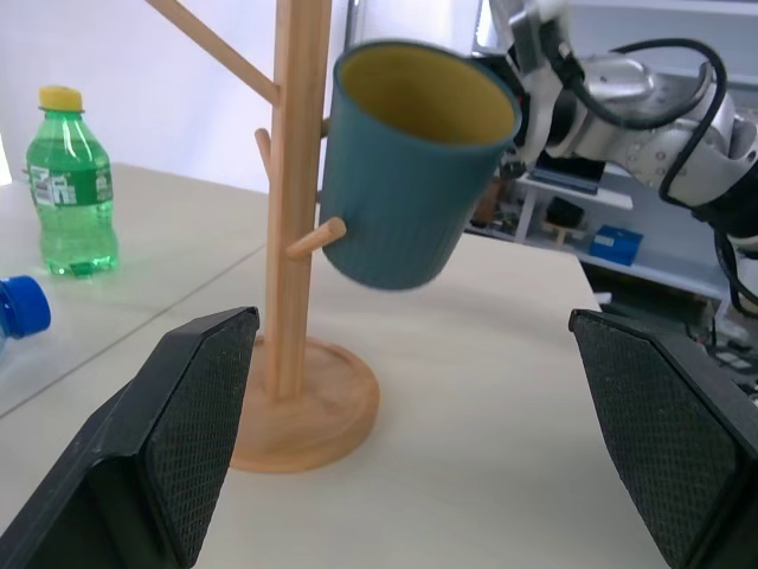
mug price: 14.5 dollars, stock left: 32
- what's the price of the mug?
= the mug costs 14.5 dollars.
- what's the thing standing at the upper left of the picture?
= it's a green plastic bottle with a yellow cap.
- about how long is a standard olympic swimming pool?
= 50 meters
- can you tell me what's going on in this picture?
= a robot arm is holding a tilted blue-green cup with a yellow inside next to a wooden peg stand on a pale table, with plastic bottles off to the left and black gripper fingers in the foreground.
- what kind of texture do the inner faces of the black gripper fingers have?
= a fine mesh-like texture
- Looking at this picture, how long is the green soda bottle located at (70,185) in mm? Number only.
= 167
